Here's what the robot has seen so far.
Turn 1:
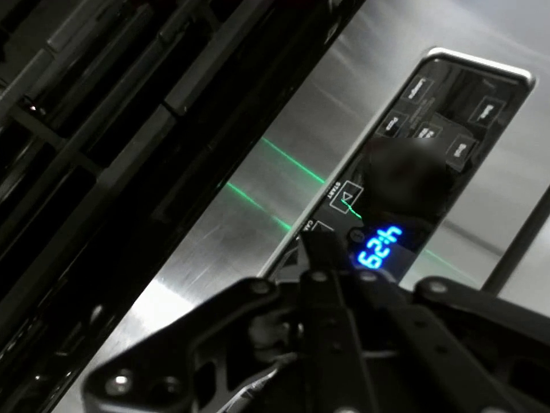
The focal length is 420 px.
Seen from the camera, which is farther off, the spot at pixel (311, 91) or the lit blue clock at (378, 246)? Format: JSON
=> {"estimate": "spot at pixel (311, 91)"}
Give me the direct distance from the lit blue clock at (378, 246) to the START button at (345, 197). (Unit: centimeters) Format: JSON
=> {"estimate_cm": 3.5}
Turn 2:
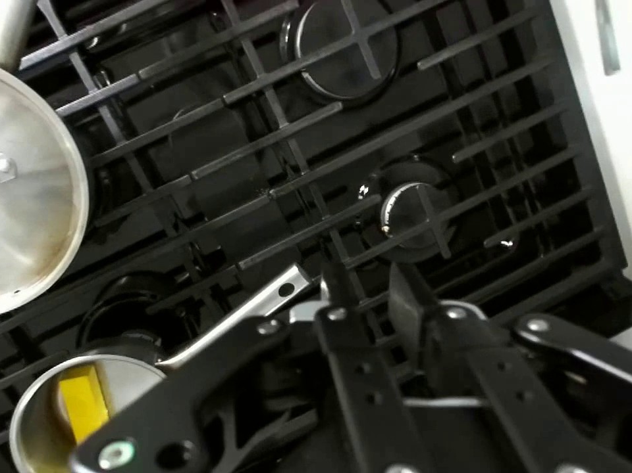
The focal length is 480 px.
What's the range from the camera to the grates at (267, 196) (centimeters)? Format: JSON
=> {"estimate_cm": 47.9}
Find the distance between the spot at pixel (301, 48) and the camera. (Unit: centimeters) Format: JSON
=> {"estimate_cm": 47.9}
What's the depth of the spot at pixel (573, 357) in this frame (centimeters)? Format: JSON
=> {"estimate_cm": 11.4}
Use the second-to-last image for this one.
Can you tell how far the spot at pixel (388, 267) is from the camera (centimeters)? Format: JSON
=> {"estimate_cm": 23.3}
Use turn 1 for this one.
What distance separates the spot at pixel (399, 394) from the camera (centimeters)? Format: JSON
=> {"estimate_cm": 8.6}
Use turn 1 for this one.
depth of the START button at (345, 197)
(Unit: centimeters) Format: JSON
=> {"estimate_cm": 25.4}
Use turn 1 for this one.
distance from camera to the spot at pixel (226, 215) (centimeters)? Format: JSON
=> {"estimate_cm": 27.0}
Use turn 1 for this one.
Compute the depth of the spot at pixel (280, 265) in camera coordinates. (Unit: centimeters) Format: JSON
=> {"estimate_cm": 24.8}
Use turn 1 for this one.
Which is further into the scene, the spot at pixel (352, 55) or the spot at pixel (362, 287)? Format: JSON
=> {"estimate": "spot at pixel (352, 55)"}
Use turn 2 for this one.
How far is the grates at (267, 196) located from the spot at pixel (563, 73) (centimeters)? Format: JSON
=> {"estimate_cm": 34.0}
